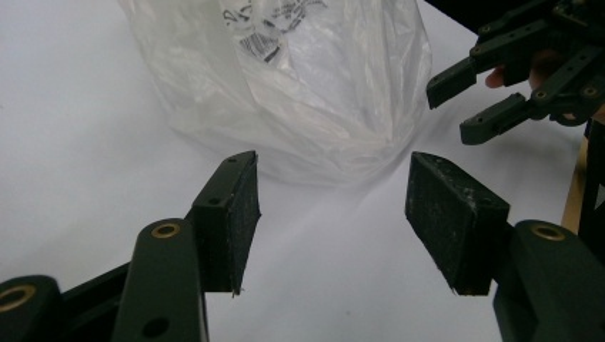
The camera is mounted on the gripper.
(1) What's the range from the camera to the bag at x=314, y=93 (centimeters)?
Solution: 25.8 cm
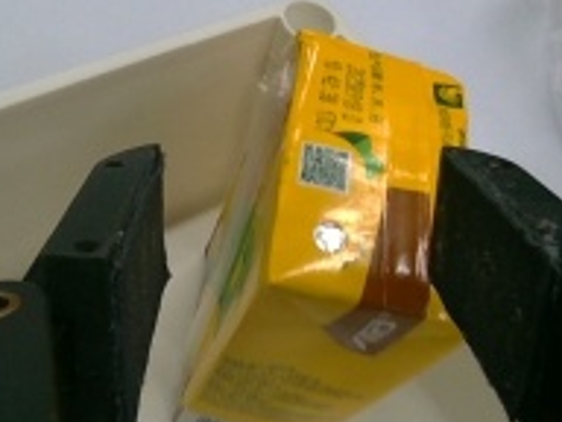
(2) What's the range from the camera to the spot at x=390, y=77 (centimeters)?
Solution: 14.2 cm
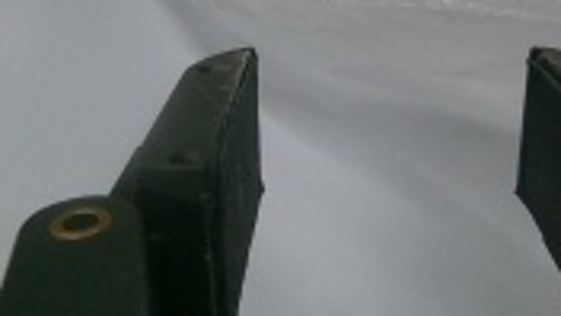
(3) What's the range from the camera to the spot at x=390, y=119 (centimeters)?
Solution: 15.8 cm
